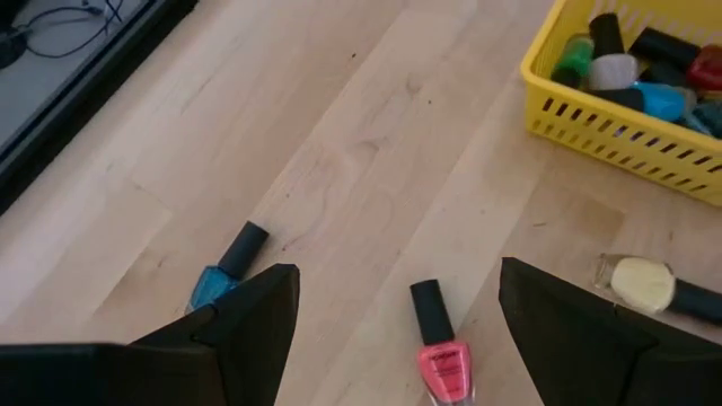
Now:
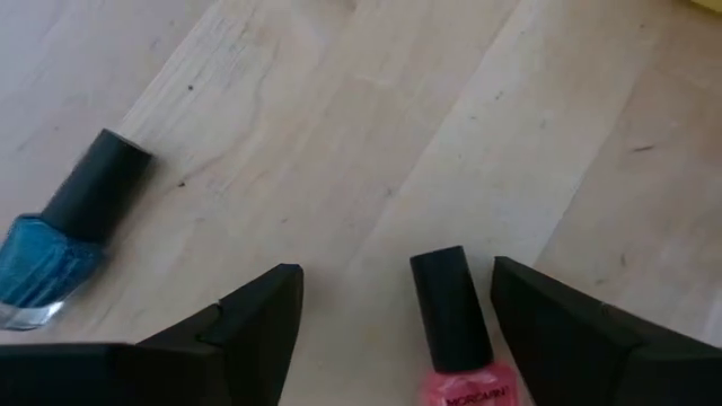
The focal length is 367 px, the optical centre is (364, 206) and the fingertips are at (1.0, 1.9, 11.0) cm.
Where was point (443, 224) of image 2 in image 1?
[428, 269]
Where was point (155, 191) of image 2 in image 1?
[270, 253]
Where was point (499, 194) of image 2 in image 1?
[459, 252]
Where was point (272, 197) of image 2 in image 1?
[333, 256]
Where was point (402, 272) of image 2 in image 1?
[406, 296]
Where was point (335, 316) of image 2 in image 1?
[370, 324]
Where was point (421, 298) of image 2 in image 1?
[416, 309]
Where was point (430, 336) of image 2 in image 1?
[421, 329]
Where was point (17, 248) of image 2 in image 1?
[205, 283]
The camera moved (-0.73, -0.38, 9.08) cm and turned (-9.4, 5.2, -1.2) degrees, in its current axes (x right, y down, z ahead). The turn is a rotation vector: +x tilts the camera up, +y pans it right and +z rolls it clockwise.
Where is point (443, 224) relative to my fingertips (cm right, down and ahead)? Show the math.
Match in image 1: (428, 269)
Lens distortion: small
Corrected for the turn = (428, 269) rotated by (9.4, -5.2, 1.2) degrees = (393, 209)
Disparity in x = 393 - 443 = -50 px
Pixels from centre = 393 - 364 = 29 px
Depth = (focal length * move right - pixels from centre * move ahead) / disparity = (367 * (-0.73) - 29 * 9.08) / (-50) = (-267.91 - 263.32) / (-50) = -531.23 / (-50) = 10.6 cm
Right of the camera = (x - centre x) * depth / focal length = (443 - 364) * 10.6 / 367 = 2.3 cm
Down from the camera = (y - centre y) * depth / focal length = (224 - 206) * 10.6 / 367 = 0.5 cm
Offset = (right, down, depth) - fingertips = (2.3, 0.5, 10.6) - (1.0, 1.9, 11.0) = (1.3, -1.4, -0.4) cm
Between the fingers? maybe
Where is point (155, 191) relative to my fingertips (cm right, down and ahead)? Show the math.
Match in image 1: (270, 253)
Lens distortion: small
Corrected for the turn = (270, 253) rotated by (9.4, -5.2, 1.2) degrees = (234, 191)
Disparity in x = 234 - 155 = 79 px
Pixels from centre = 234 - 364 = -130 px
Depth = (focal length * move right - pixels from centre * move ahead) / disparity = (367 * (-0.73) - (-130) * 9.08) / 79 = (-267.91 - (-1180.4)) / 79 = 912.49 / 79 = 11.6 cm
Right of the camera = (x - centre x) * depth / focal length = (155 - 364) * 11.6 / 367 = -6.6 cm
Down from the camera = (y - centre y) * depth / focal length = (191 - 206) * 11.6 / 367 = -0.5 cm
Offset = (right, down, depth) - fingertips = (-6.6, -0.5, 11.6) - (1.0, 1.9, 11.0) = (-7.6, -2.4, 0.6) cm
Between the fingers? no
